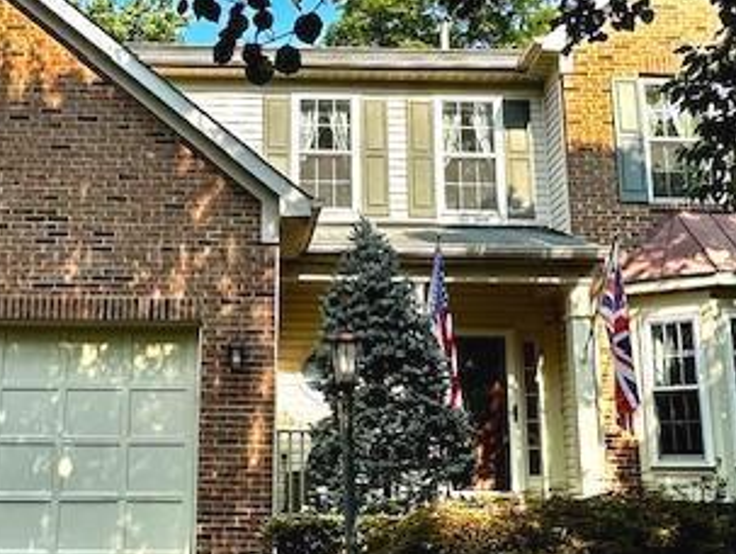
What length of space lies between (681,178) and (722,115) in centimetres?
685

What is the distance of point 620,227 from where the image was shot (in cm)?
1377

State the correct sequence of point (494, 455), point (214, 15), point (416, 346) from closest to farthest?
point (214, 15) < point (416, 346) < point (494, 455)

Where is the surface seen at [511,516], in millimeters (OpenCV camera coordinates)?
(834, 1411, 6071)

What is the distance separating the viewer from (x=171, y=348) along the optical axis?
33.0 ft

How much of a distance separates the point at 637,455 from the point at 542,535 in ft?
24.5

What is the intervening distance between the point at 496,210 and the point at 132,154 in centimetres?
604

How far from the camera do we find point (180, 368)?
10.0 m

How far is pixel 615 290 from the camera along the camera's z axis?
37.2 feet

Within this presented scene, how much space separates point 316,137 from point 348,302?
3865mm

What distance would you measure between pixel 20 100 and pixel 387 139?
5.90m

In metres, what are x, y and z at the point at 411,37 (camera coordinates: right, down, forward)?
(1.22, -6.91, 29.03)

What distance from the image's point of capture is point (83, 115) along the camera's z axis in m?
10.2

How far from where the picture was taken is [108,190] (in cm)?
1008

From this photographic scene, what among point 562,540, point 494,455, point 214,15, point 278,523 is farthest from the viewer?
point 494,455

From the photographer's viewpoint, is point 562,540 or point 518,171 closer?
point 562,540

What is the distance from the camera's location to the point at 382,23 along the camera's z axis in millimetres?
29018

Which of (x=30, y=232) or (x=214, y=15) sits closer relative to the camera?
(x=214, y=15)

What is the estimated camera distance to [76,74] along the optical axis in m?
10.3

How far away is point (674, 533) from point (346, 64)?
9921 mm

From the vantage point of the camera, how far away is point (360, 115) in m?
14.7

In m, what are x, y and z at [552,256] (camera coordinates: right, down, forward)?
(2.30, -0.27, 12.90)

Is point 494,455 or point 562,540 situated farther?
point 494,455
